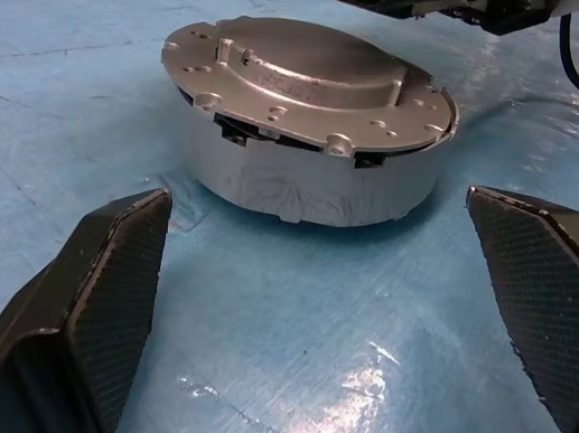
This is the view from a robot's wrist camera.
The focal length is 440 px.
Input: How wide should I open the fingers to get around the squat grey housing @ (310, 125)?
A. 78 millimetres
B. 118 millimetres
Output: A.
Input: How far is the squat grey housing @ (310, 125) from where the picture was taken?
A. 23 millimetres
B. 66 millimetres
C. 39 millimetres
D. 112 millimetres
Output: D.
